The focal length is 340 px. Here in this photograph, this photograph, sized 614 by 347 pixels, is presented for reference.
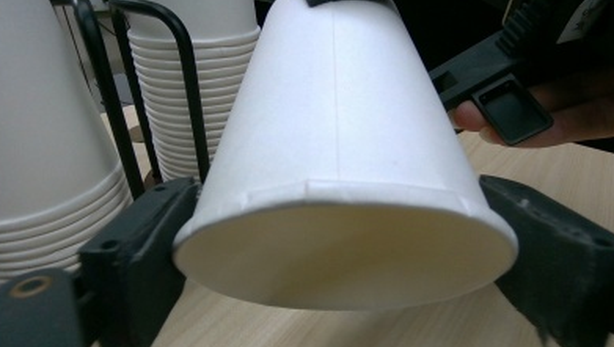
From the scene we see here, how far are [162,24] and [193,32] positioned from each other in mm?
15

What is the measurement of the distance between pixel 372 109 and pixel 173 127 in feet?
0.513

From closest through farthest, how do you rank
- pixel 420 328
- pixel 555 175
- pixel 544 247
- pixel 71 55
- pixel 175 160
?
pixel 544 247
pixel 71 55
pixel 420 328
pixel 175 160
pixel 555 175

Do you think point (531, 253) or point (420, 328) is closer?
point (531, 253)

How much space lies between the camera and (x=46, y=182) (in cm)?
13.7

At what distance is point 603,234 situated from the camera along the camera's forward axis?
0.060 metres

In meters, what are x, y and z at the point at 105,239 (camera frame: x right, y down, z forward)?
(-0.037, 0.012, 0.063)

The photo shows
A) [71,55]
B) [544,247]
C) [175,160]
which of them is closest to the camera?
[544,247]

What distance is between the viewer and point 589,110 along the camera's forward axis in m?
0.141

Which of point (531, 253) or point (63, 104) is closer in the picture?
point (531, 253)

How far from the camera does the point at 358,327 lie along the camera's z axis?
162 millimetres

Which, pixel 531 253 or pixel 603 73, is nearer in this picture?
pixel 531 253

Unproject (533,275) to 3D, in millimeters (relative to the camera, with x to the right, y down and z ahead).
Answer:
(46, 21, 69)

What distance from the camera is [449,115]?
156 mm

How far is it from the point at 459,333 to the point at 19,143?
20.2 centimetres

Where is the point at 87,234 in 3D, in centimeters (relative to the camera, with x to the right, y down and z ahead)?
(-10.0, 2.8, 15.5)

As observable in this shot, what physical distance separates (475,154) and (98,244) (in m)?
0.311

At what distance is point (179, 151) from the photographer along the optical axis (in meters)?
0.201

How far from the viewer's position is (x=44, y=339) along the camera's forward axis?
0.158 feet

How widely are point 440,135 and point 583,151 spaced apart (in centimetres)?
34.2

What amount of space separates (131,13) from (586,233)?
0.657 feet

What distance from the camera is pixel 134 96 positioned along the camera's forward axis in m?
0.207

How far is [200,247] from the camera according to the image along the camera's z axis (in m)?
0.066
